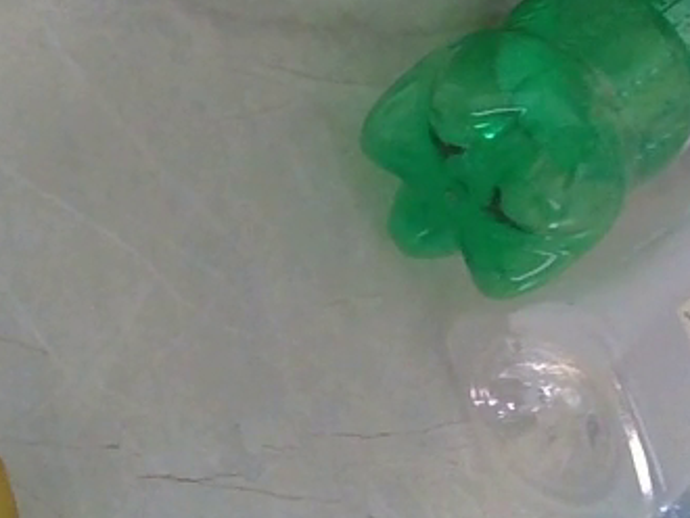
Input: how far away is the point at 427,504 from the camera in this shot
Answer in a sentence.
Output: The point at 427,504 sits 8.4 inches from the camera.
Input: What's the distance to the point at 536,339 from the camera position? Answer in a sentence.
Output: Judging by eye, the point at 536,339 is 7.6 inches from the camera.
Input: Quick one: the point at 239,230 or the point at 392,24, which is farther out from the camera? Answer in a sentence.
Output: Of the point at 392,24 and the point at 239,230, the camera is farther from the point at 392,24.
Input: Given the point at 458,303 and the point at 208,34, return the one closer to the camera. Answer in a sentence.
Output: Measured from the camera, the closer of the point at 458,303 and the point at 208,34 is the point at 208,34.
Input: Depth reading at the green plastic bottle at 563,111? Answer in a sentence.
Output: Measured from the camera, the green plastic bottle at 563,111 is 7.0 inches away.
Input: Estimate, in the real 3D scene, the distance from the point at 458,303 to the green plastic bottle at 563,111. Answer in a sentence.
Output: A straight line from the point at 458,303 to the green plastic bottle at 563,111 would be 2.7 inches long.
